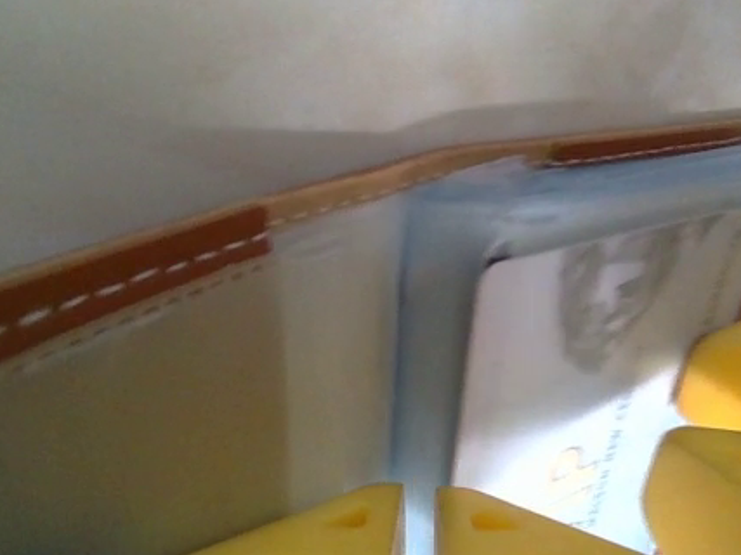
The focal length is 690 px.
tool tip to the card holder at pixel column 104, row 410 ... 1.9 inches
